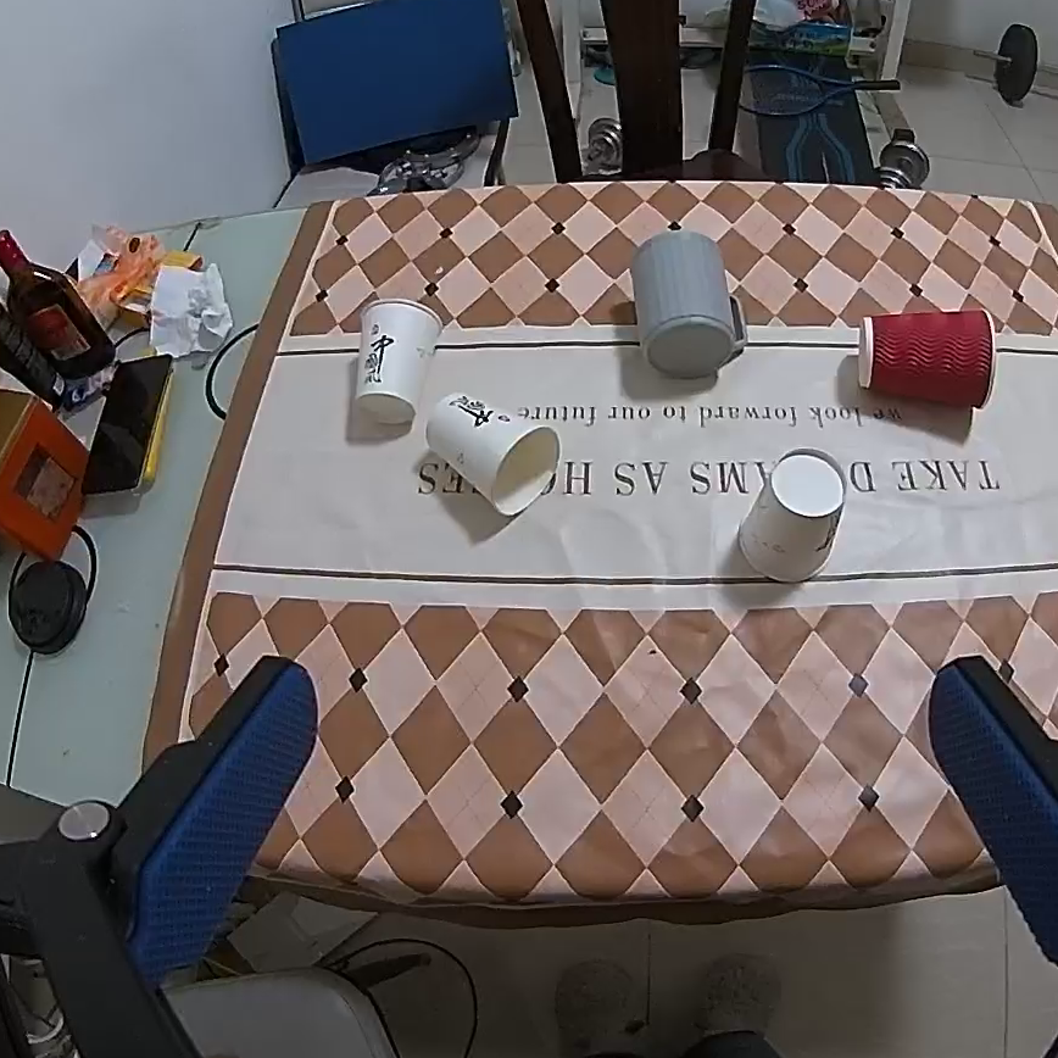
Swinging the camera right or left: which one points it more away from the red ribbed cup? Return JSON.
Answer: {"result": "left"}
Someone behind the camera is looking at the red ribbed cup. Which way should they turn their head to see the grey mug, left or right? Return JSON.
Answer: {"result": "left"}
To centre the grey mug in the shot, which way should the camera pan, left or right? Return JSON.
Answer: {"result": "right"}
